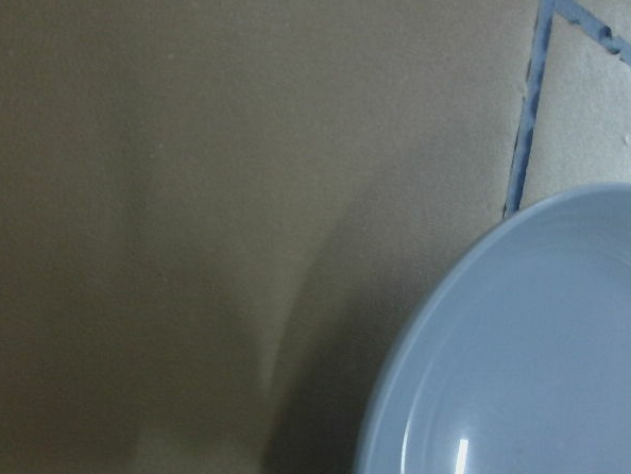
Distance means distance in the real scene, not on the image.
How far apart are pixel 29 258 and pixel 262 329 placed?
0.065 metres

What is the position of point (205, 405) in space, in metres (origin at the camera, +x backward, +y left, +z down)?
(-0.140, 0.031, 0.048)

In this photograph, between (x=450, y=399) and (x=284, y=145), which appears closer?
(x=284, y=145)

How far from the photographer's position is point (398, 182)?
0.171 m

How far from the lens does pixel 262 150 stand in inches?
5.68

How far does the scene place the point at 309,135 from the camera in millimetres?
152

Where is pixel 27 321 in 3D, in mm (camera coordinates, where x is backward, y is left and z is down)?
(-116, 68, 20)

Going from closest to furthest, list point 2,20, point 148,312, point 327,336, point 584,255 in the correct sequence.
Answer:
point 2,20, point 148,312, point 327,336, point 584,255

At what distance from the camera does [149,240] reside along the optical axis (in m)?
0.129

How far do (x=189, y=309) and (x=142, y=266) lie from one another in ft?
0.058

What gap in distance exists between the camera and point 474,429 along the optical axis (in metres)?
0.184

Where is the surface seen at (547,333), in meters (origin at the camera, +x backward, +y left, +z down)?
(-0.196, -0.093, 0.038)

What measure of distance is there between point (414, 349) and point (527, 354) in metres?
0.059

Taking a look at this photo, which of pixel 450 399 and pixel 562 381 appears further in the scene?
pixel 562 381

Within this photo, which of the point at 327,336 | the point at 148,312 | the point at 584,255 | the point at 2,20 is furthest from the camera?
the point at 584,255

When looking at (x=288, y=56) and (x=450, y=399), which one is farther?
(x=450, y=399)

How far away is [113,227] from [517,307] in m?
0.145

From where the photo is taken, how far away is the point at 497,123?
0.196 meters

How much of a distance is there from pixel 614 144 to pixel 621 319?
0.088 meters

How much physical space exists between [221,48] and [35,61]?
0.046 metres

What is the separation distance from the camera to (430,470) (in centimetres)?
17.4

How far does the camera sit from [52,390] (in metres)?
0.119

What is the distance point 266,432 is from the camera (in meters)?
0.151
